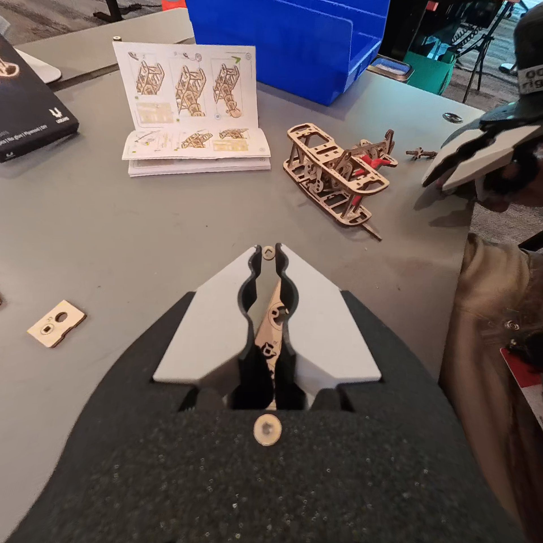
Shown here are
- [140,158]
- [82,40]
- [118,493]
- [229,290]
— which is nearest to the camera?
[118,493]

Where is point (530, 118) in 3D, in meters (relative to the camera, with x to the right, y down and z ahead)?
(0.264, -0.156, 0.232)

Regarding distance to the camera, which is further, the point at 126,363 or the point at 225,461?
the point at 126,363

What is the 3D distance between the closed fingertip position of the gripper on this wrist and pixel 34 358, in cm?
18.4

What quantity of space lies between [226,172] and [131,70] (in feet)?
0.543

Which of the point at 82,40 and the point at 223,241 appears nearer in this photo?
the point at 223,241

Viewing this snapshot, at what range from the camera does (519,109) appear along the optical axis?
25.3 centimetres

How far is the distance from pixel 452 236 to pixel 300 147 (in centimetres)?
19.8

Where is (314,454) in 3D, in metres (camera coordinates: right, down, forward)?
(0.009, 0.037, 0.046)

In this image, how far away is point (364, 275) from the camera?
221 mm

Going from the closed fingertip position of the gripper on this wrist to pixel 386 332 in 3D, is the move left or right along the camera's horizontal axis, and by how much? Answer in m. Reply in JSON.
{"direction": "right", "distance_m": 0.039}

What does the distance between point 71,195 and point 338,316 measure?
295mm

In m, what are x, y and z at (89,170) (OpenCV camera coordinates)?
(-0.206, -0.114, 0.257)

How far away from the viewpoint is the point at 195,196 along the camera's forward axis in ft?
0.829

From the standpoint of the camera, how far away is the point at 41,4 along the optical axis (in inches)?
86.08

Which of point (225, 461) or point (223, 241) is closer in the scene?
point (225, 461)

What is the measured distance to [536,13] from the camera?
20.8 cm

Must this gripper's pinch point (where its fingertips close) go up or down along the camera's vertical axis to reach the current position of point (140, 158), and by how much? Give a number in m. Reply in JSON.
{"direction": "up", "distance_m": 0.109}

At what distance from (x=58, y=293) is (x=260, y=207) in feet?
0.646

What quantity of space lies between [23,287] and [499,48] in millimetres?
4733

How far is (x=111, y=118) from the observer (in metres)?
0.312

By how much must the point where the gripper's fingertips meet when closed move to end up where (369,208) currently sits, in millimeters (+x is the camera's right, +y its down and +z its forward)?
(116, -60, 116)

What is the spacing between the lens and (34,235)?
0.688 ft

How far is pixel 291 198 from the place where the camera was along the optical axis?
0.873 ft

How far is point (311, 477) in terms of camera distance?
0.141 ft

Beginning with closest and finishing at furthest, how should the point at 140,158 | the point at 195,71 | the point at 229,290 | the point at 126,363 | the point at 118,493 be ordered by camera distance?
the point at 118,493 → the point at 126,363 → the point at 229,290 → the point at 140,158 → the point at 195,71

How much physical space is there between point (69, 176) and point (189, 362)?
300 mm
